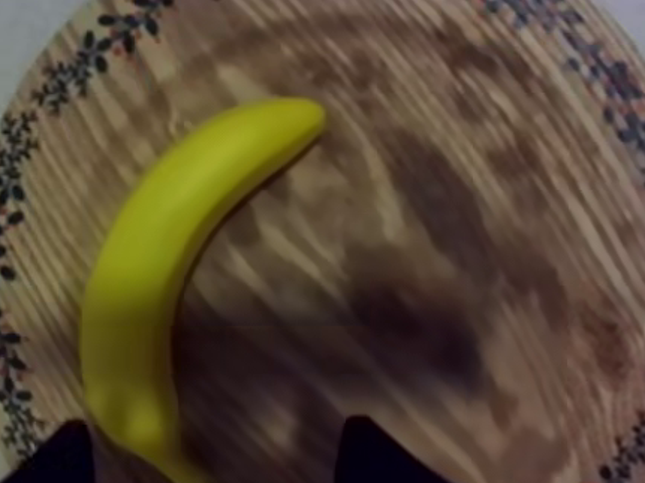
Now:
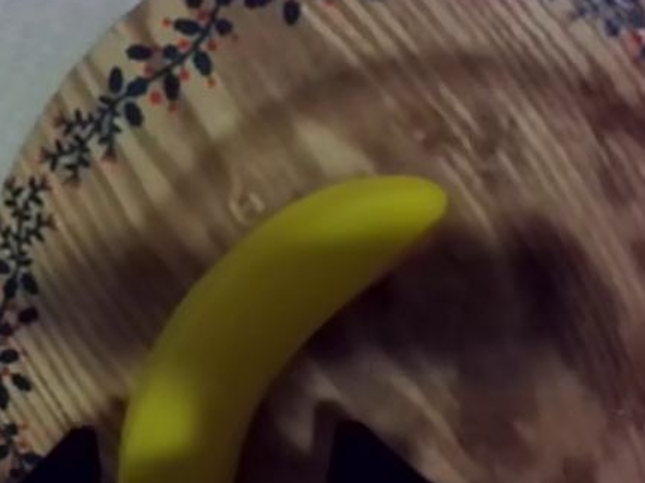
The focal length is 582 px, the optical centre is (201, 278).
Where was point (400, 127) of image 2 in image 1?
[295, 70]
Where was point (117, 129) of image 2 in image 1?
[89, 74]
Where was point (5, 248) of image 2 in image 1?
[0, 166]
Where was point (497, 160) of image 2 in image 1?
[371, 92]
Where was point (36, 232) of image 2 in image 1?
[25, 152]
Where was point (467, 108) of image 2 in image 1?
[346, 54]
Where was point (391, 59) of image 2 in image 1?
[288, 21]
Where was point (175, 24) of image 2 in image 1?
[133, 0]
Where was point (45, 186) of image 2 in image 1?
[34, 117]
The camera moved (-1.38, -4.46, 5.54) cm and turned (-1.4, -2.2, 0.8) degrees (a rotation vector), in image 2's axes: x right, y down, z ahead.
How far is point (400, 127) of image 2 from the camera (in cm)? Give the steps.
Match in image 1: (295, 70)
Lens distortion: too large to triangulate
Depth ≈ 15.9 cm
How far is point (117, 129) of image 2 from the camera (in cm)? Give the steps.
Match in image 1: (89, 74)
Lens distortion: too large to triangulate
Depth ≈ 18.1 cm
